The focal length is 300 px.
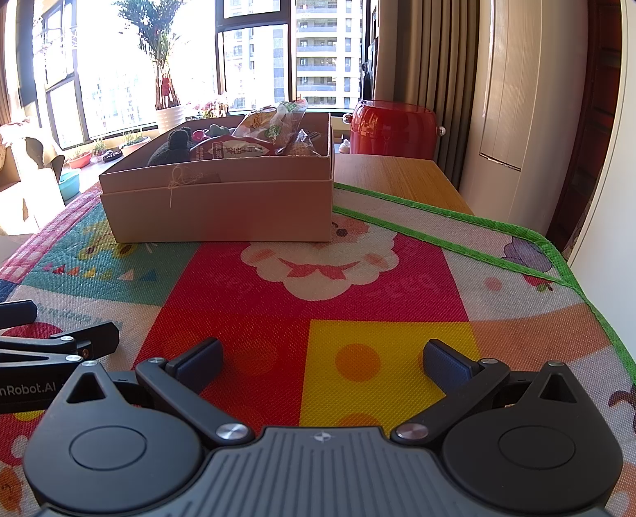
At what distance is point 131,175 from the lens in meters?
0.200

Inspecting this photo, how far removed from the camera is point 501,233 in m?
0.240

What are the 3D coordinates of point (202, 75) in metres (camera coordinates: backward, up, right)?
(-2.346, 1.723, -1.081)

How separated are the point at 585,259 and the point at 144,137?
3.320 metres

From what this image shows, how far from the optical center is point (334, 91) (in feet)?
8.063

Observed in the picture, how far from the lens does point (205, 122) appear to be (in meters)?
0.346

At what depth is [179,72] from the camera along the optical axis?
7.145 ft

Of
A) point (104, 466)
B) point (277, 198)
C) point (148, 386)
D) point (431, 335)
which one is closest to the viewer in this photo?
point (104, 466)

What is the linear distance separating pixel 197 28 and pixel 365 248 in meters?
3.023

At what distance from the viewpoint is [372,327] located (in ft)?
0.538

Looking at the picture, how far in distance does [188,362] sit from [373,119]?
2.702ft

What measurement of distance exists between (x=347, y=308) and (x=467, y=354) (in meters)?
0.075

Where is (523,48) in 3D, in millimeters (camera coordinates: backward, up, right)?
(-495, 535, 510)

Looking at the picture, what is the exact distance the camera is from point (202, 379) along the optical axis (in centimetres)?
10.6

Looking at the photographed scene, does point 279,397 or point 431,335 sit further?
point 431,335

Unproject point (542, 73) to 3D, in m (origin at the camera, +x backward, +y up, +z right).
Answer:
(-0.498, 0.468, 0.552)

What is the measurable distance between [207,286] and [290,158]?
0.101m

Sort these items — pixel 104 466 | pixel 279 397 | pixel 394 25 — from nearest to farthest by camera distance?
pixel 104 466
pixel 279 397
pixel 394 25

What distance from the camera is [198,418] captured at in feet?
0.194

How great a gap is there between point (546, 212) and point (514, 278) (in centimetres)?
80.0

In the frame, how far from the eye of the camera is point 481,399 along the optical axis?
0.209 ft

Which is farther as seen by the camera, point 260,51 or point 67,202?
point 260,51

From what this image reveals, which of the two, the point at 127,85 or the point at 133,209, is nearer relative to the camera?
the point at 133,209
